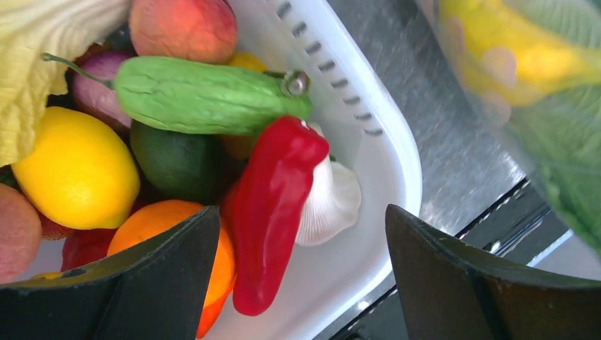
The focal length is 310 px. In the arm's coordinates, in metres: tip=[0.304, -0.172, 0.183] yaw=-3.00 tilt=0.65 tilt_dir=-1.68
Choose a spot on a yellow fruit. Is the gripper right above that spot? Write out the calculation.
Yellow fruit: at (78, 180)
Going straight down, the gripper lands at: (290, 186)
Offset right in the image ~ -0.129 m
Offset up in the image ~ 0.003 m
Image right, in the arm's axes = (cos(yaw), sin(yaw)) = (cos(-3.00), sin(-3.00)) = (-0.990, -0.141)
Image up, in the arm's axes = (-sin(yaw), cos(yaw)) = (0.141, -0.990)
Move = offset right * image right + offset up * image up = -0.129 * (-0.990, -0.141) + 0.003 * (0.141, -0.990) = (0.128, 0.015) m
Goal = tip + move = (0.304, -0.172) + (0.128, 0.015) = (0.432, -0.157) m
Distance to move = sqrt(0.128**2 + 0.015**2) = 0.129 m
Lined up (within 0.02 m)? 0.129 >= 0.02, so no
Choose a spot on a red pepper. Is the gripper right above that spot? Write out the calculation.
Red pepper: at (268, 195)
Going straight down, the gripper lands at: (290, 186)
Offset right in the image ~ -0.014 m
Offset up in the image ~ -0.005 m
Image right, in the arm's axes = (cos(yaw), sin(yaw)) = (cos(-3.00), sin(-3.00)) = (-0.990, -0.141)
Image up, in the arm's axes = (-sin(yaw), cos(yaw)) = (0.141, -0.990)
Move = offset right * image right + offset up * image up = -0.014 * (-0.990, -0.141) + (-0.005) * (0.141, -0.990) = (0.013, 0.007) m
Goal = tip + move = (0.304, -0.172) + (0.013, 0.007) = (0.317, -0.165) m
Distance to move = sqrt(0.013**2 + 0.007**2) = 0.015 m
Lined up (within 0.02 m)? 0.015 < 0.02, so yes
